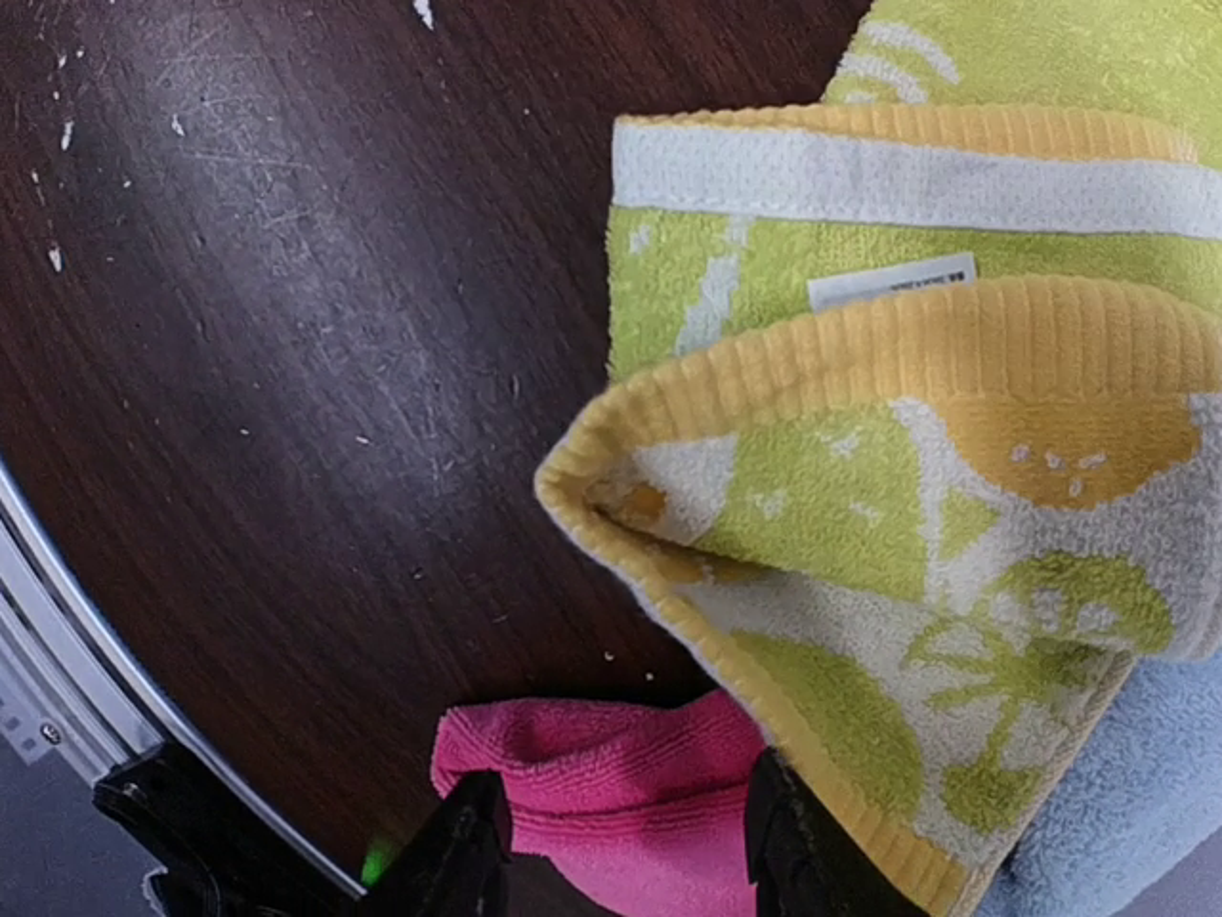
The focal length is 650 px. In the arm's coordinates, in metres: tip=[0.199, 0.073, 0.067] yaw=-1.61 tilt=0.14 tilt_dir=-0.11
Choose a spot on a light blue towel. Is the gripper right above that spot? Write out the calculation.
Light blue towel: pixel (1135, 803)
Going straight down, the gripper lands at: (626, 619)
Gap right in the picture ~ 0.101 m
Gap up in the picture ~ -0.016 m
Picture right, in the arm's axes = (cos(yaw), sin(yaw)) = (cos(-1.61), sin(-1.61)) = (-0.039, -0.999)
Picture up, in the arm's axes = (-sin(yaw), cos(yaw)) = (0.999, -0.039)
Move = gap right * picture right + gap up * picture up = 0.101 * (-0.039, -0.999) + (-0.016) * (0.999, -0.039) = (-0.020, -0.100) m
Goal = tip + move = (0.199, 0.073) + (-0.020, -0.100) = (0.179, -0.027) m
Distance to move = sqrt((-0.020)**2 + (-0.100)**2) = 0.102 m
Lined up (within 0.02 m)? 0.102 >= 0.02, so no
